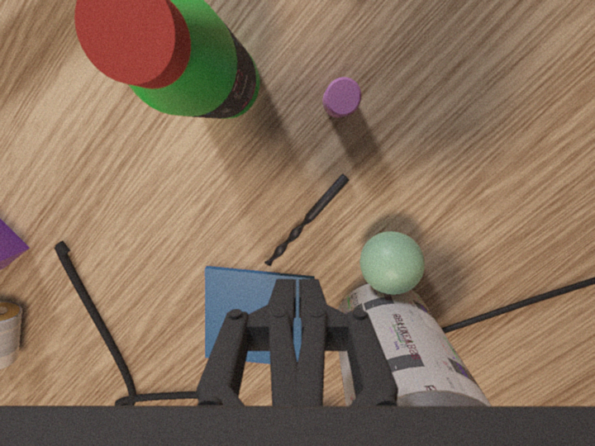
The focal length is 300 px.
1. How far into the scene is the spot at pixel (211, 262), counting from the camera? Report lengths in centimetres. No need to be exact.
24 centimetres
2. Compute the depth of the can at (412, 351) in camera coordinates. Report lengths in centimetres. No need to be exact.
16 centimetres
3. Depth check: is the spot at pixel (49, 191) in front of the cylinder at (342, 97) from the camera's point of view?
no
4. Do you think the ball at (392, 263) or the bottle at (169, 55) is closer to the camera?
the bottle
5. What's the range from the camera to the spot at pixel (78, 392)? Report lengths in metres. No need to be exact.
0.28 metres
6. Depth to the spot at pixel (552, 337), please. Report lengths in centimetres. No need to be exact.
25 centimetres
